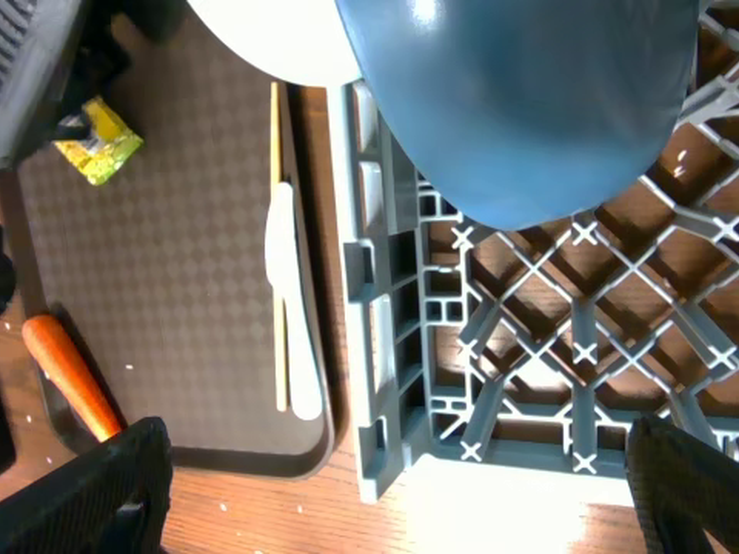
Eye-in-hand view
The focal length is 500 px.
depth order the plate near (530, 93) vs the spot at pixel (410, 357) - farther:
the spot at pixel (410, 357)
spatial distance the spot at pixel (445, 142) to the plate near (530, 93):
2.4 cm
Euclidean distance the spot at pixel (601, 240) to the spot at pixel (187, 96):
30.6 cm
the spot at pixel (187, 96) rearward offset from the spot at pixel (445, 142):
24.4 cm
